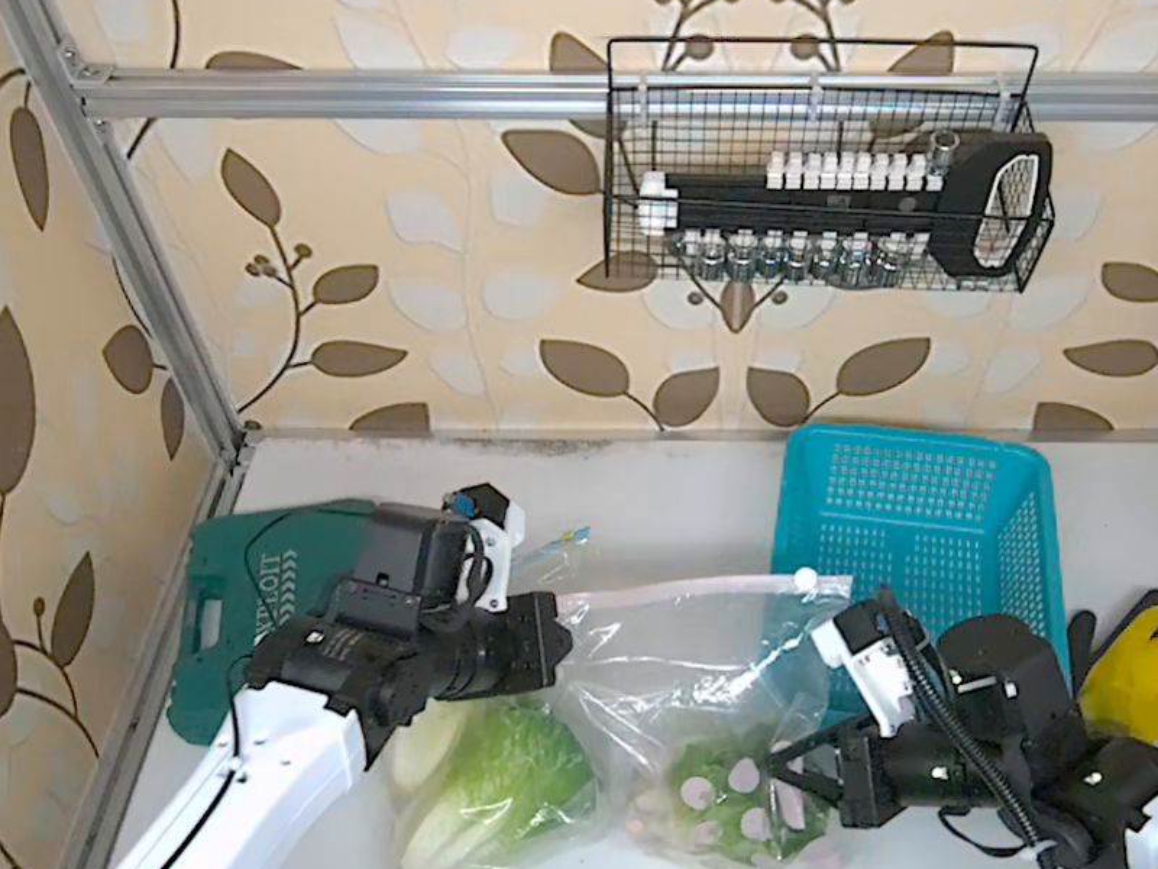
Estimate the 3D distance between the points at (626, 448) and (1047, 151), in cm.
56.3
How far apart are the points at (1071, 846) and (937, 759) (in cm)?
11.2
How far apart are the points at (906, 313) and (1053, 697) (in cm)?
60.4
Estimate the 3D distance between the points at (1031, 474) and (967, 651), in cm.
46.8
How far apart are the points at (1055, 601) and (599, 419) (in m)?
0.554
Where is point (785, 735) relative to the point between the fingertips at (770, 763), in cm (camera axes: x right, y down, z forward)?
1.0, -2.3, -1.0
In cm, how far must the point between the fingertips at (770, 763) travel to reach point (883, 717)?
11.1
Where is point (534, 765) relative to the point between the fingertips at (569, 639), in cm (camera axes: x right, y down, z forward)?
-3.2, 10.5, 3.9
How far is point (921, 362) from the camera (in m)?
1.193
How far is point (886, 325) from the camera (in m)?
1.143
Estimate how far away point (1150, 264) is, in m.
1.086
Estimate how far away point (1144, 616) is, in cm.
102.3
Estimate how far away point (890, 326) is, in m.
1.151
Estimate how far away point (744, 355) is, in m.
1.181
